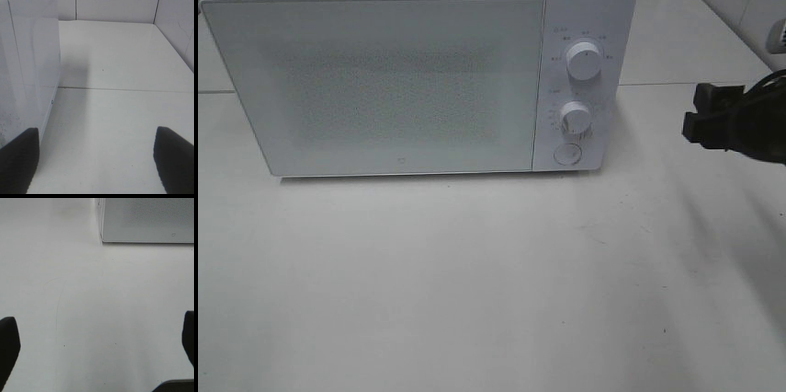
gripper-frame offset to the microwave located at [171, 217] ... 0.167 metres to the right; 0.033 metres up; 0.409 metres forward
